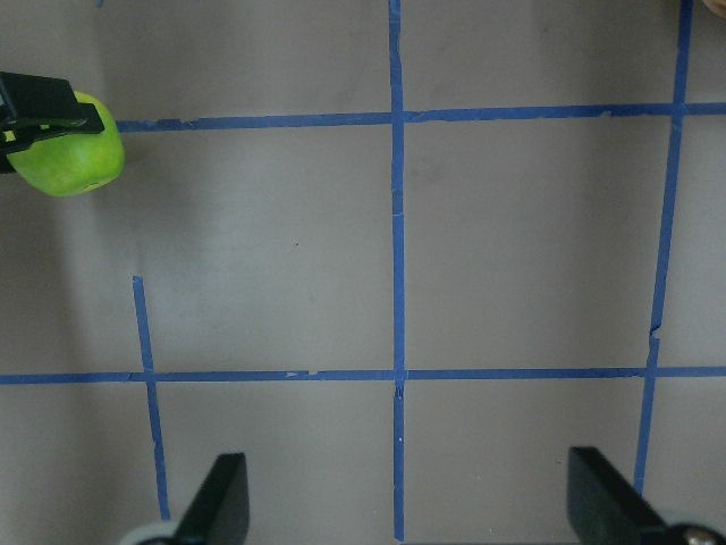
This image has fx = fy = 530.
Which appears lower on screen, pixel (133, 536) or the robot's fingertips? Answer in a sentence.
In the picture, pixel (133, 536) appears lower than the robot's fingertips.

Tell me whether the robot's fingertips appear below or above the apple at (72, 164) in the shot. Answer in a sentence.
The robot's fingertips appear below the apple at (72, 164) in the shot.

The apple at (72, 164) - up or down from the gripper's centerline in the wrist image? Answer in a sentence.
Head up to aim at the apple at (72, 164).

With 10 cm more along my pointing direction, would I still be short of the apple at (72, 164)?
Yes.

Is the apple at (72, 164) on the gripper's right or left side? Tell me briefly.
Left, I think.

